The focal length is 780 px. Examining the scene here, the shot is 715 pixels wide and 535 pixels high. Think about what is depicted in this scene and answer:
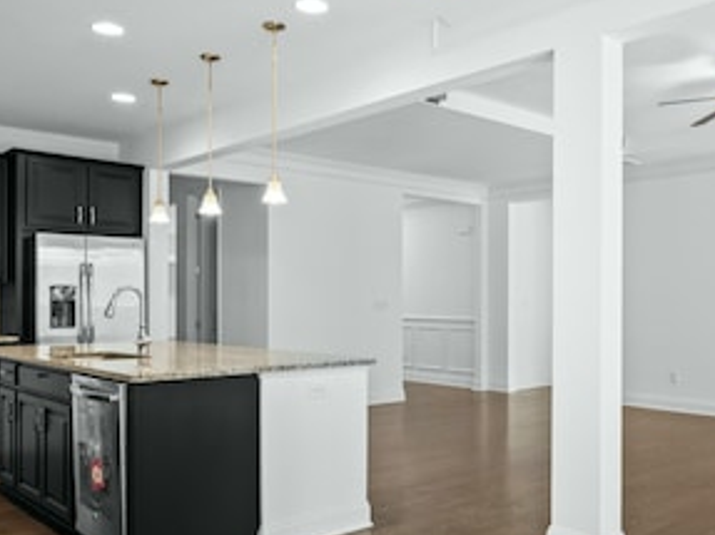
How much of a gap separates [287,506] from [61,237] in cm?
382

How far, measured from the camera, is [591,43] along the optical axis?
348 cm

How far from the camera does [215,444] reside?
3504 millimetres

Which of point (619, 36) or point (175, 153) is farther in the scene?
point (175, 153)

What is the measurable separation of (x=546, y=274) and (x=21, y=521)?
293 inches

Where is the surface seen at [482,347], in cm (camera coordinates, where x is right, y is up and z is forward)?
(160, -102, 976)

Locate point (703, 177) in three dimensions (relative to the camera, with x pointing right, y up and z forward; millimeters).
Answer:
(3510, 903, 7657)

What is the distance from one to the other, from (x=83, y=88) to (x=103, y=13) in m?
1.59

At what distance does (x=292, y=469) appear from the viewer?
373 centimetres

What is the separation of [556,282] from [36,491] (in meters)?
2.91

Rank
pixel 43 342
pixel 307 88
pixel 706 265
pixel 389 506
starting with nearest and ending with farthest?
pixel 389 506
pixel 307 88
pixel 43 342
pixel 706 265

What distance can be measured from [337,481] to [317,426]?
0.31 m

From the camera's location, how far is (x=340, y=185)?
865cm

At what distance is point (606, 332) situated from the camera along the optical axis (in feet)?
11.0

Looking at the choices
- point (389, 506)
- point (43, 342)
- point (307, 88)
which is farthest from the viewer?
point (43, 342)

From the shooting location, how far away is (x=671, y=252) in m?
7.91

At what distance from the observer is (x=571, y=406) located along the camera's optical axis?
344cm

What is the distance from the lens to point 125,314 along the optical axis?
6.76 m

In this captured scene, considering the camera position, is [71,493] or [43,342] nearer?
[71,493]

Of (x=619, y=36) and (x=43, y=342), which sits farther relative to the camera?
(x=43, y=342)

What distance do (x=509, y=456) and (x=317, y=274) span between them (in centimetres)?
343

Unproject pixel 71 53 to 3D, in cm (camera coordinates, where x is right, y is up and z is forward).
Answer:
(-173, 130, 504)

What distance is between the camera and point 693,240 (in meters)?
7.72
